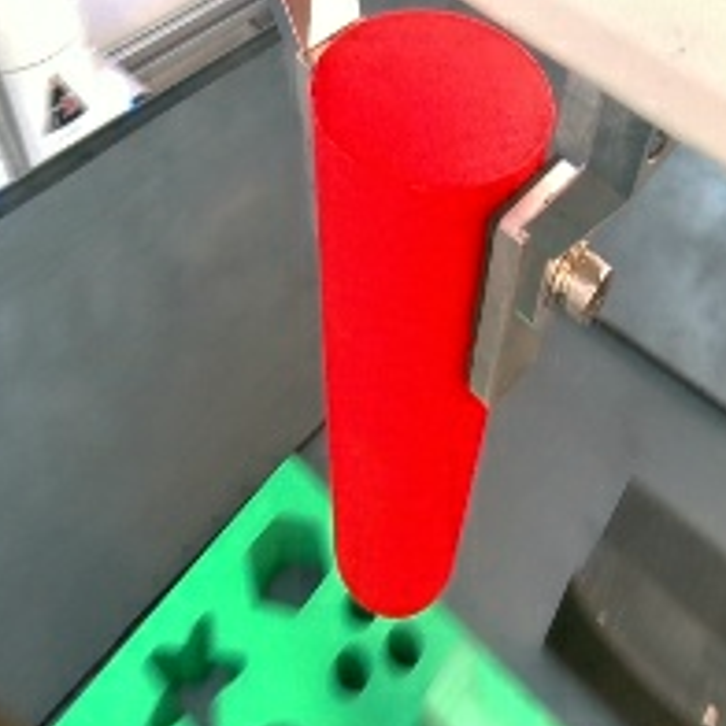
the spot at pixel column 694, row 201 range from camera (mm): 485
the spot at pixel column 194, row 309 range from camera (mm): 419
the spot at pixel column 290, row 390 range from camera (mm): 456
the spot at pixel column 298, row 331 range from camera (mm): 461
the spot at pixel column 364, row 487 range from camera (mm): 183
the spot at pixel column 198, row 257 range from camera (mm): 422
